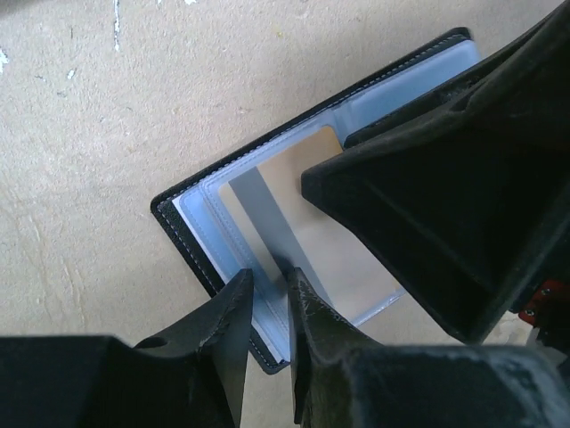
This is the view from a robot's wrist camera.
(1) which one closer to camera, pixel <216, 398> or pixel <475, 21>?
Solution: pixel <216, 398>
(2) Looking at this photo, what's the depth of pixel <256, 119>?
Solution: 147 mm
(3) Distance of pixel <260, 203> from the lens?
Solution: 154 mm
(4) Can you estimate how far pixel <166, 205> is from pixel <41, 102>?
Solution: 58 mm
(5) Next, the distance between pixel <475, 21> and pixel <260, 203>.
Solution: 130 mm
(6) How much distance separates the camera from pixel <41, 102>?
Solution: 127 mm
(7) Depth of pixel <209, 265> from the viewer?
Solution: 156 mm
